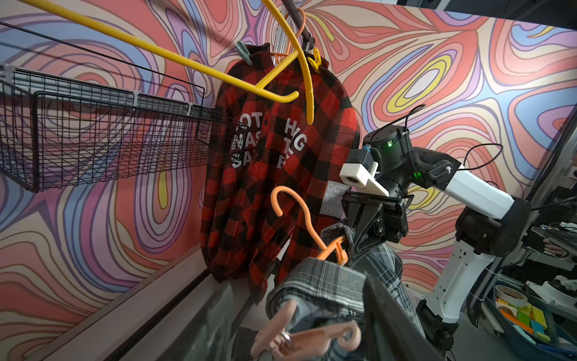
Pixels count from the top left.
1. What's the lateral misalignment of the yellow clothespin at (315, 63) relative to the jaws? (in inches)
2.1 inches right.
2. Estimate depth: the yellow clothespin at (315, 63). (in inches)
Approx. 16.1 inches.
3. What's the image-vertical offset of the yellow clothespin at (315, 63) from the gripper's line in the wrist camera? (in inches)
3.8 inches up.
